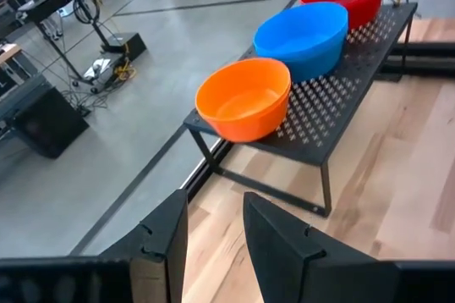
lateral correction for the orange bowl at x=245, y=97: right
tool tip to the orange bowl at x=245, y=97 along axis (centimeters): 29.5
